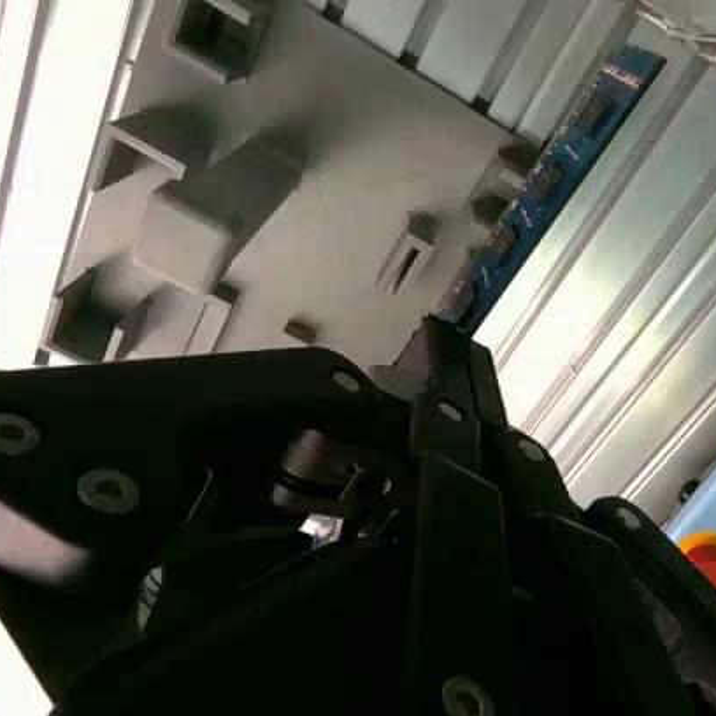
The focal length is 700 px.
Work out how long the ram is. Tell me briefly.
I'd guess 72 mm.
